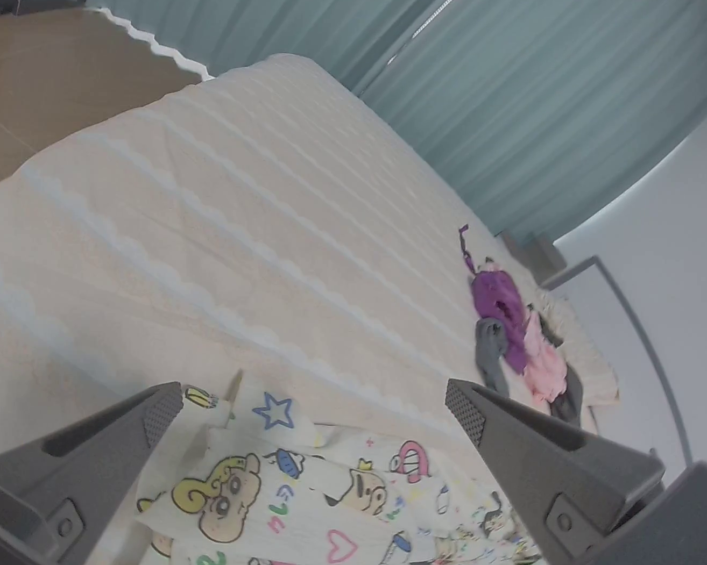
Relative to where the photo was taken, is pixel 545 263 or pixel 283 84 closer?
pixel 283 84

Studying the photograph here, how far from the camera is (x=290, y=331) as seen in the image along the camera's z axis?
0.731ft

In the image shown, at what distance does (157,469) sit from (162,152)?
25.8 centimetres

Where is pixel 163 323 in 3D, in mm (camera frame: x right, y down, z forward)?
(-119, 29, 152)

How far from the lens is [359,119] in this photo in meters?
0.777

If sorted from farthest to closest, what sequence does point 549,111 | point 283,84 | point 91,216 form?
point 549,111, point 283,84, point 91,216

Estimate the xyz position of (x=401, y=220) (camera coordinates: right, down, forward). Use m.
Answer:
(0.093, -0.116, 0.525)

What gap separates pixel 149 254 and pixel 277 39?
55.74 inches

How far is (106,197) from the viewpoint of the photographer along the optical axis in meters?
0.152

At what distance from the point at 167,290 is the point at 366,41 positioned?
1.406 meters

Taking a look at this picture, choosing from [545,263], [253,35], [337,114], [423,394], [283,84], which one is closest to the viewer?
[423,394]

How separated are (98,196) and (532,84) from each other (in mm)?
1748

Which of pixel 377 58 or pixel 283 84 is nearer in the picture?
pixel 283 84

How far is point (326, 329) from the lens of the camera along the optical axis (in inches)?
9.89

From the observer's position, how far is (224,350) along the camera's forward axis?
0.175 meters

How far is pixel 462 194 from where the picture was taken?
1616 millimetres

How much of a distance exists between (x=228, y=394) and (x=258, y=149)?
296 mm

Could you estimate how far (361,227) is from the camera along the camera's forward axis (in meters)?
0.398

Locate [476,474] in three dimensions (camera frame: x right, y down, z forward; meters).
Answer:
(0.157, 0.237, 0.301)

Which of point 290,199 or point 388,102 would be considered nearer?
point 290,199

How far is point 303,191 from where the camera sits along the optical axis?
0.342m

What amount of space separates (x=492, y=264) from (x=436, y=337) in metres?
0.482

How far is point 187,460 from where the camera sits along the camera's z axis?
0.124 metres
